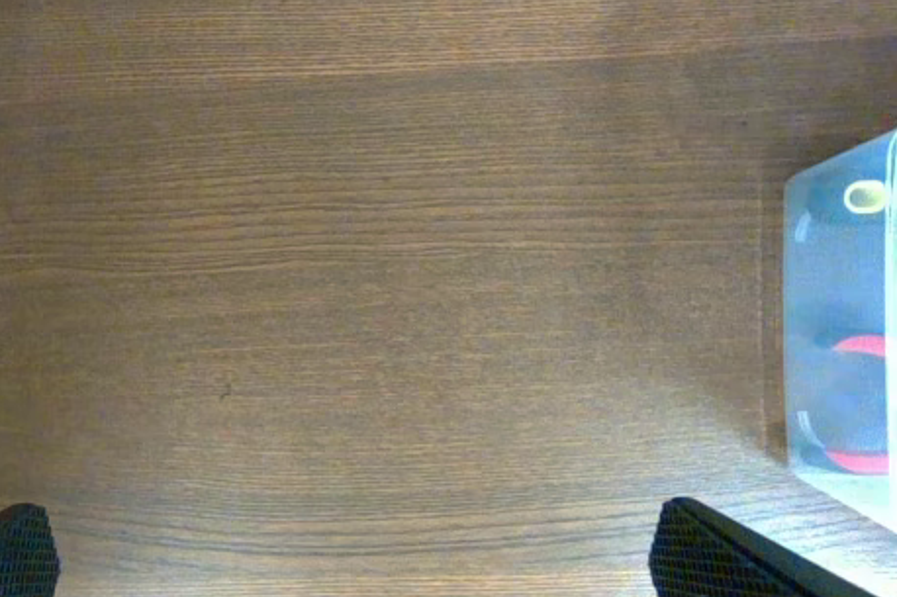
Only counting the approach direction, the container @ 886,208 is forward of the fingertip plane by 0.163 m.
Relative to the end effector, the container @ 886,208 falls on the right.
